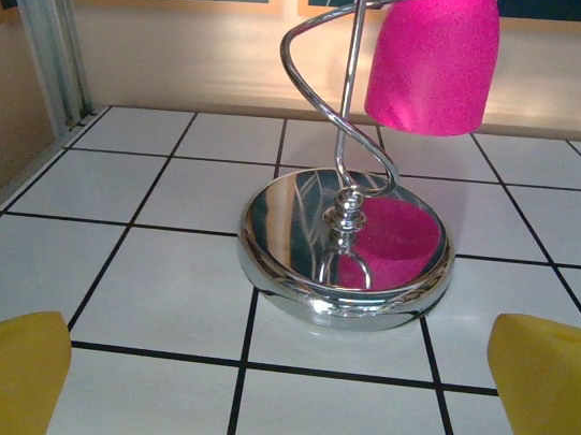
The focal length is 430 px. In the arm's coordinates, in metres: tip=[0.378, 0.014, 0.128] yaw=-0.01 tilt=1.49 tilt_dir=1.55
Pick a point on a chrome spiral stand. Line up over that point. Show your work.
Chrome spiral stand: pixel (344, 252)
Spot straight below the gripper: below the image
Error right in the image ≈ 0.049 m
Error up in the image ≈ 0.144 m
Image right, in the arm's axes = (cos(yaw), sin(yaw)) = (cos(-0.01), sin(-0.01)) = (1.000, -0.010)
Image up, in the arm's axes = (-sin(yaw), cos(yaw)) = (0.010, 1.000)
Move = error right · image right + error up · image up = 0.049 · (1.000, -0.010) + 0.144 · (0.010, 1.000) = (0.050, 0.144) m
Goal = tip + move = (0.378, 0.014) + (0.050, 0.144) = (0.428, 0.158) m
Distance to move = √(0.050² + 0.144²) = 0.152 m
Lined up before moving (within 0.02 m)? 0.152 ≥ 0.02, so no
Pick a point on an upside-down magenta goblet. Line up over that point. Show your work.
Upside-down magenta goblet: pixel (435, 38)
Spot straight below the gripper: below the image
Error right in the image ≈ 0.096 m
Error up in the image ≈ 0.198 m
Image right, in the arm's axes = (cos(yaw), sin(yaw)) = (cos(-0.01), sin(-0.01)) = (1.000, -0.010)
Image up, in the arm's axes = (-sin(yaw), cos(yaw)) = (0.010, 1.000)
Move = error right · image right + error up · image up = 0.096 · (1.000, -0.010) + 0.198 · (0.010, 1.000) = (0.098, 0.197) m
Goal = tip + move = (0.378, 0.014) + (0.098, 0.197) = (0.476, 0.211) m
Distance to move = √(0.098² + 0.197²) = 0.220 m
Lined up before moving (within 0.02 m)? 0.220 ≥ 0.02, so no
